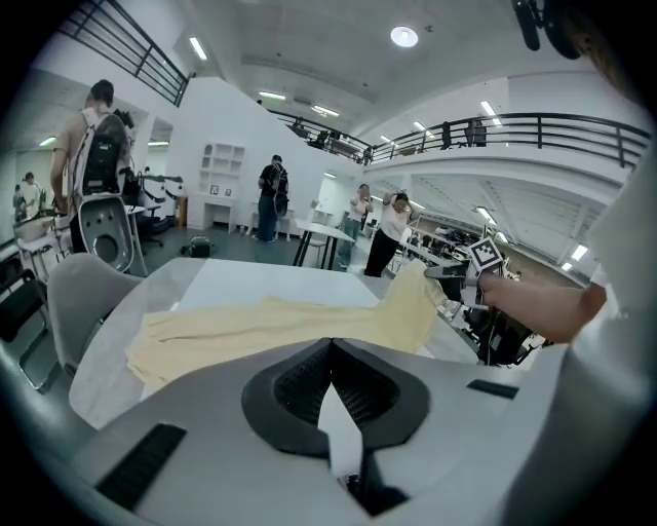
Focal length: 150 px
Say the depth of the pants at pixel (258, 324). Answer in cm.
35.4

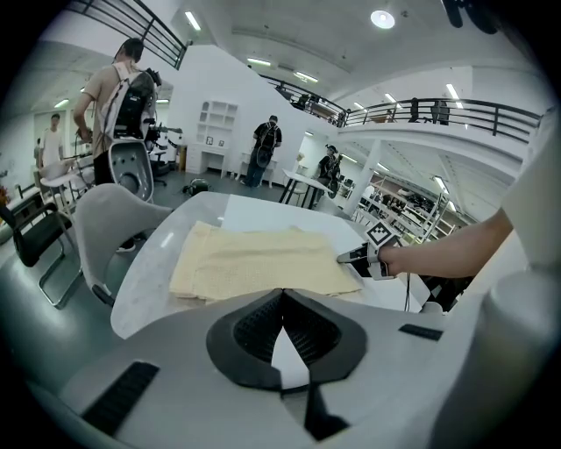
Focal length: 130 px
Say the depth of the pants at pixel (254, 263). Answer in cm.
31.2

